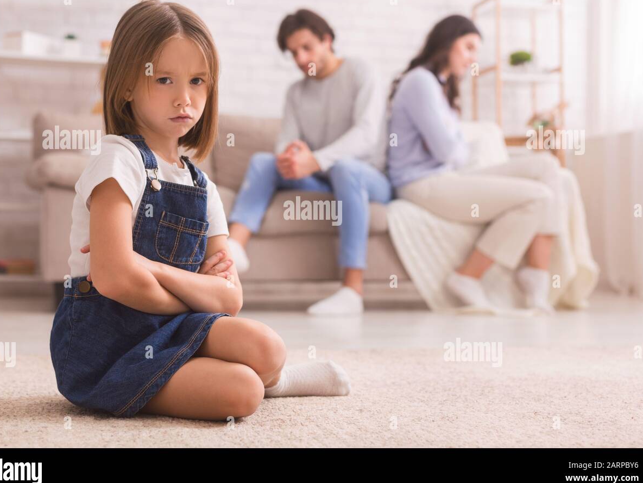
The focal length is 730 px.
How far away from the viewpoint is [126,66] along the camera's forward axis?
923 millimetres

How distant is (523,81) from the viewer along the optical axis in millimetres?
3759

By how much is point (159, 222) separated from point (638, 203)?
2797 mm

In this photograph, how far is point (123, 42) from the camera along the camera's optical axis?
93cm

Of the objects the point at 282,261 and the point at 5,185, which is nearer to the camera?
the point at 282,261

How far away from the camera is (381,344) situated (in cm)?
170

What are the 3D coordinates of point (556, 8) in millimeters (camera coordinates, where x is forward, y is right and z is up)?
(3735, 1202, 1191)

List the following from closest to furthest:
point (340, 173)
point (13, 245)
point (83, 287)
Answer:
point (83, 287) → point (340, 173) → point (13, 245)

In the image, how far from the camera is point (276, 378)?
105 cm

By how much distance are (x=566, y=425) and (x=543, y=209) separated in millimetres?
1694

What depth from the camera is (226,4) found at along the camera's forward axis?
3466 millimetres

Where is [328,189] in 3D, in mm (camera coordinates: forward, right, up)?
(2574, 26, 185)

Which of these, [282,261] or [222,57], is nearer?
[282,261]

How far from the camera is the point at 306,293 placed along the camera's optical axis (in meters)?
3.05

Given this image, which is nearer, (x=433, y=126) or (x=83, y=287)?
(x=83, y=287)

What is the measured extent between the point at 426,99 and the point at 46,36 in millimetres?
1786

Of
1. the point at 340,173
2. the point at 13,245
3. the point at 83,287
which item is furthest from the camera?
the point at 13,245

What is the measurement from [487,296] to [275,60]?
1652 mm

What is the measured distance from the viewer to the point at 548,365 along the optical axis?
1.40 meters

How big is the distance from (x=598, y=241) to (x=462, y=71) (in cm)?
135

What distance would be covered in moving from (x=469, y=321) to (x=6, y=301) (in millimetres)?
1827

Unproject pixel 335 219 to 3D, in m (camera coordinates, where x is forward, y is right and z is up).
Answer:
(2.52, 0.05, 0.08)

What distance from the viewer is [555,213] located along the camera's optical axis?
253 cm
